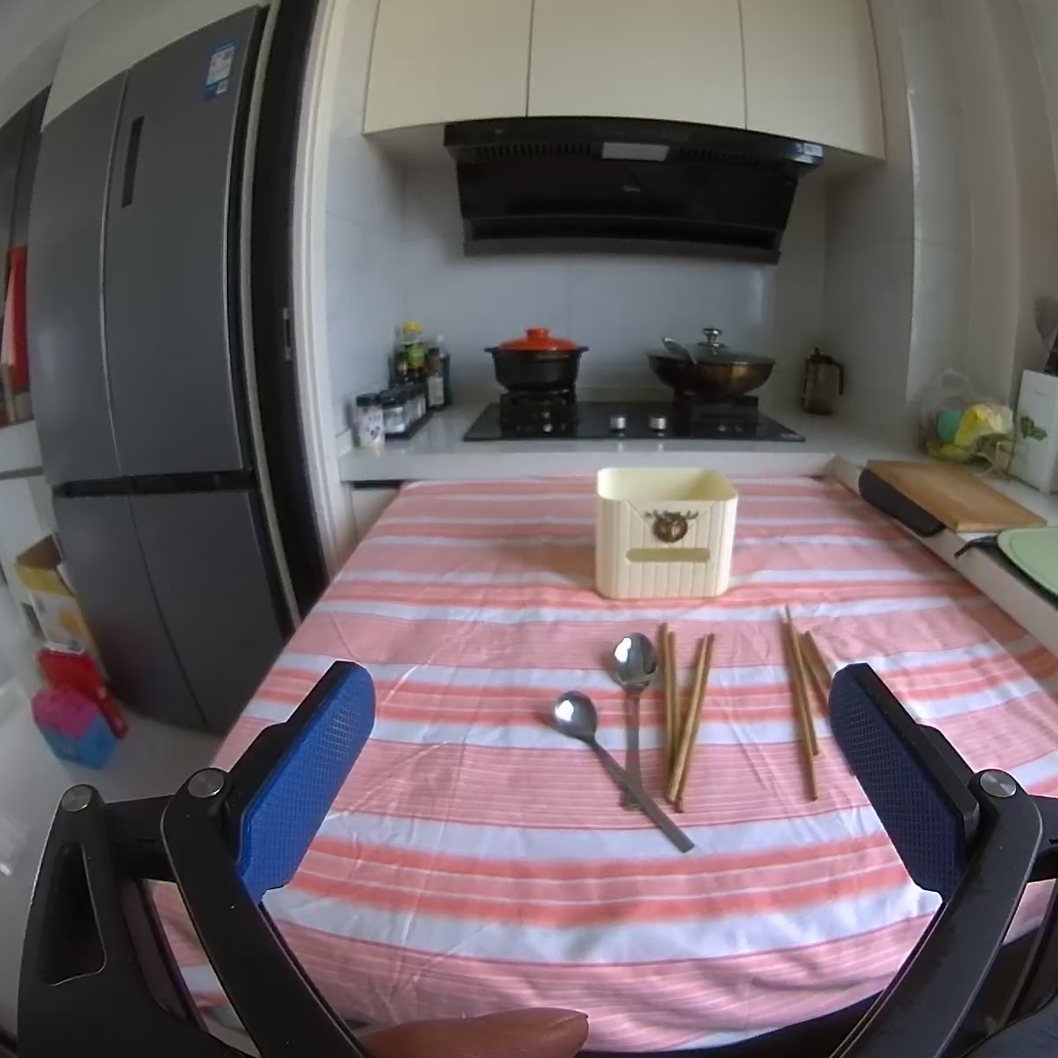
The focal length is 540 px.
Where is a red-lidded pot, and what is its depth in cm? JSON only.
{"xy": [539, 361], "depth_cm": 120.3}
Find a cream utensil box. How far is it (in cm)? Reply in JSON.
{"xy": [665, 528], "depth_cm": 60.6}
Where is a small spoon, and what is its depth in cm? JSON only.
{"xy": [572, 718], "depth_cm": 42.6}
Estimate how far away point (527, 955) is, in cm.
23.6
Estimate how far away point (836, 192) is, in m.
1.303
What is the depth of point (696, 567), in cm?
62.6
